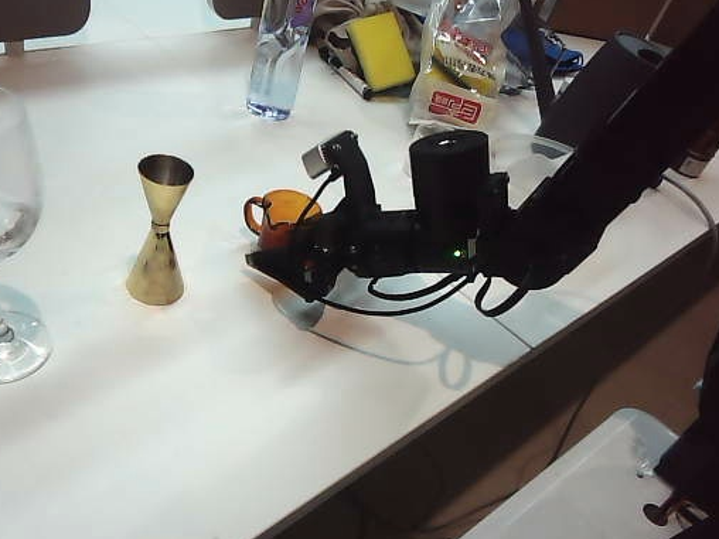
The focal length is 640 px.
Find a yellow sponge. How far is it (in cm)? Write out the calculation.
Position in the image: (375, 37)
Opposite edges: (369, 17), (393, 85)
Apparent size = sqrt((393 - 369)**2 + (85 - 17)**2) = 72 px
Physical size ~ 10.2 cm
Depth = focal length * physical size / apparent size = 640 * 10.2 / 72 = 90.7 cm
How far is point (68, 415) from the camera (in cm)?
47.4
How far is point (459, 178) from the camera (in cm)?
48.5
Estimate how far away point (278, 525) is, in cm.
44.6
